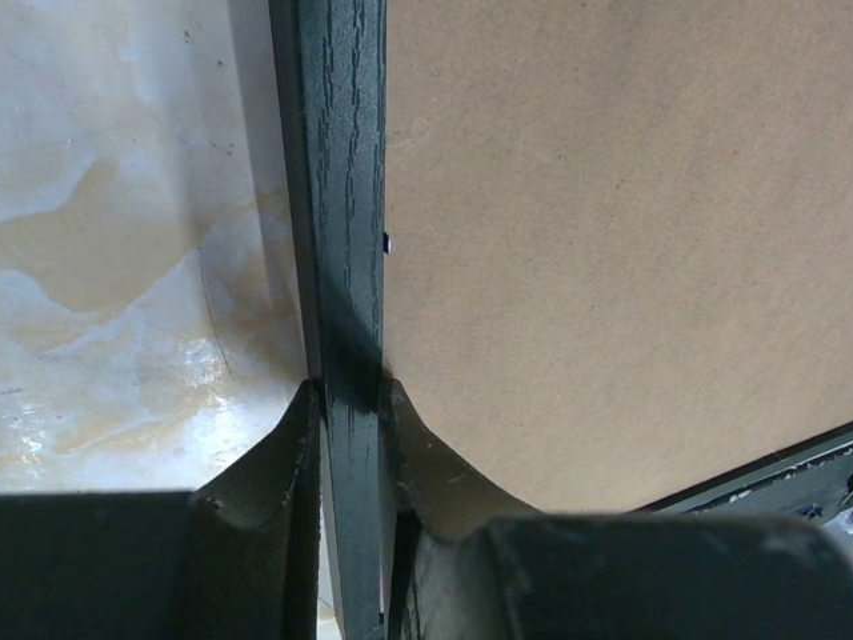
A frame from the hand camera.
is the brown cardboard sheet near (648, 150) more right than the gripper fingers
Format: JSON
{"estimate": true}
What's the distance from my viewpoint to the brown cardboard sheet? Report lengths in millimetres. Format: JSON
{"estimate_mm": 132}
